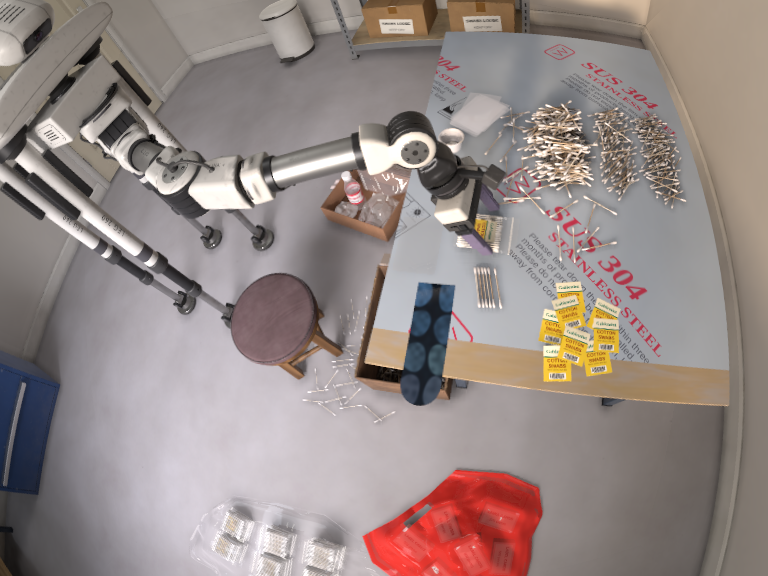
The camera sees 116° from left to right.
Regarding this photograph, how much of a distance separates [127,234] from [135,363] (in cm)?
84.7

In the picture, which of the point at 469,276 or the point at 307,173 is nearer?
the point at 307,173

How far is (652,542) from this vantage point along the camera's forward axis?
741mm

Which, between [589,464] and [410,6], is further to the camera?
[410,6]

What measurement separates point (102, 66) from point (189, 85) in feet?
7.464

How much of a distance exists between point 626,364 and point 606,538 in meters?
0.708

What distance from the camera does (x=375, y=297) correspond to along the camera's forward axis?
108.8cm

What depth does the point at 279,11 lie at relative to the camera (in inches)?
69.40

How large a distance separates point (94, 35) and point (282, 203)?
3.509 ft

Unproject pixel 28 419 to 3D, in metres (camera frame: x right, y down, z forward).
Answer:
(-1.836, 0.679, 1.268)

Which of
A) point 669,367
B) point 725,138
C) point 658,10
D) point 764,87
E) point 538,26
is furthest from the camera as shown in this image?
point 538,26

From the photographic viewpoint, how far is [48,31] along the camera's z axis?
0.414 metres

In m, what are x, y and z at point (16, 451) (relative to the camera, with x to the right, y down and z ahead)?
(-1.887, 0.840, 1.165)

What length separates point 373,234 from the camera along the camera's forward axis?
4.454 ft

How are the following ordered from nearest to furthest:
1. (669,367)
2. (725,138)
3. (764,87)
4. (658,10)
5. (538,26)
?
(669,367) < (764,87) < (725,138) < (658,10) < (538,26)

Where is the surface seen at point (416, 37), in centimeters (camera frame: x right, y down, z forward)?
(17.6, -135.4, 174.5)

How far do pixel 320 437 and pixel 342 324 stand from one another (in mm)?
379

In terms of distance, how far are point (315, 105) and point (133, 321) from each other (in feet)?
4.619

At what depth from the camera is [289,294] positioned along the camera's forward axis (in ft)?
3.328

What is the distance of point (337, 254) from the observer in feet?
4.535

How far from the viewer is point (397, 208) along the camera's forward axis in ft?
4.304

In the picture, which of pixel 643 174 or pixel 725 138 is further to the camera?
pixel 725 138

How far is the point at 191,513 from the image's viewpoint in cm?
108.6
